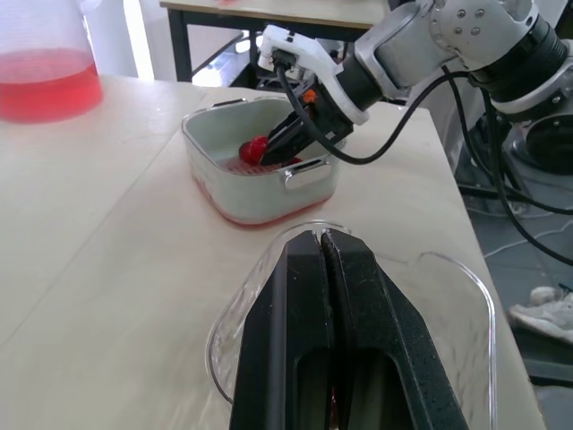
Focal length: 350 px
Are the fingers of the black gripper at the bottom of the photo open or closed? Closed, or nearly so
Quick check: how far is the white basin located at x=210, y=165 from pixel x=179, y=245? Approx. 0.086 metres.
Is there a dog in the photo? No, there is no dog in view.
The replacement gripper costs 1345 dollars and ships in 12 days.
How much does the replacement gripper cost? 1345 dollars
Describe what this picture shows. A black gripper points over a clear container on a pale tabletop, while another robot arm reaches into a whitish tub holding something red, with a container of red liquid at the upper left.
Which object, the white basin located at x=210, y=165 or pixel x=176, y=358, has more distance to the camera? The white basin located at x=210, y=165.
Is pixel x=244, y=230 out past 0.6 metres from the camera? No.
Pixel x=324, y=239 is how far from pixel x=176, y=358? Approx. 0.216 metres.
